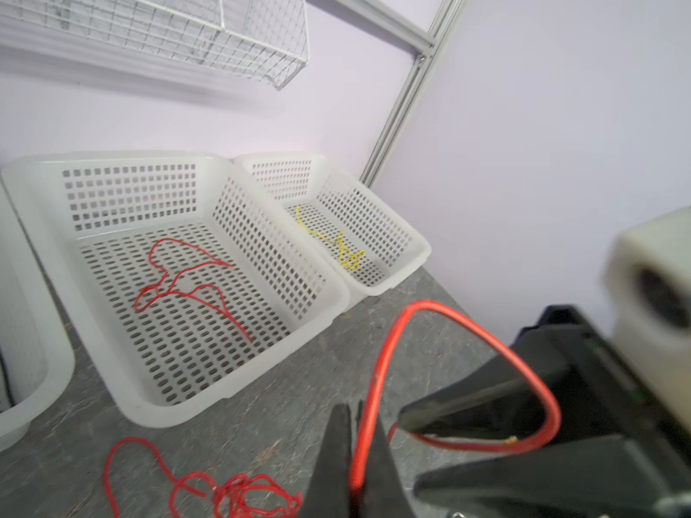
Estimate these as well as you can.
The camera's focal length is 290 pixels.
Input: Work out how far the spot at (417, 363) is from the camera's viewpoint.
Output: The depth is 50.8 cm.
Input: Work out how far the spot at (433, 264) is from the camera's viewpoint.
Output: The depth is 79.1 cm.
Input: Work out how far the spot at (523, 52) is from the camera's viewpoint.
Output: The depth is 58.2 cm.
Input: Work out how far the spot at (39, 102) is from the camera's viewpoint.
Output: The depth is 36.0 cm.
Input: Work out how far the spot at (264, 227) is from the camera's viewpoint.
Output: The depth is 46.1 cm.
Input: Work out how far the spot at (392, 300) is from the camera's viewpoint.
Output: The depth is 59.5 cm.
